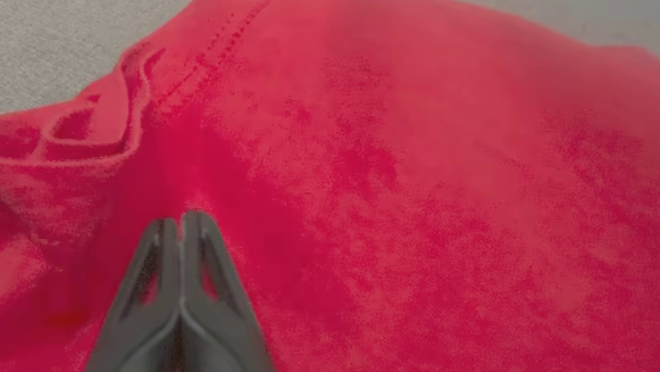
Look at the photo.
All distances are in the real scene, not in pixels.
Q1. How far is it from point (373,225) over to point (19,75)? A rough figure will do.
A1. Straight line: 175 millimetres.

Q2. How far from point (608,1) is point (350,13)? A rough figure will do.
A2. My estimate is 139 millimetres.

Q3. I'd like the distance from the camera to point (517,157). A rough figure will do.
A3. About 108 millimetres from the camera.

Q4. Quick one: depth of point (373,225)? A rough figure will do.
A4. I'd estimate 101 millimetres.

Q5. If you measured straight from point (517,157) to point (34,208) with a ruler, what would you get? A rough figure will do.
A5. Best guess: 82 millimetres.

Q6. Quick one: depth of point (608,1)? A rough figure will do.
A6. Looks like 238 millimetres.

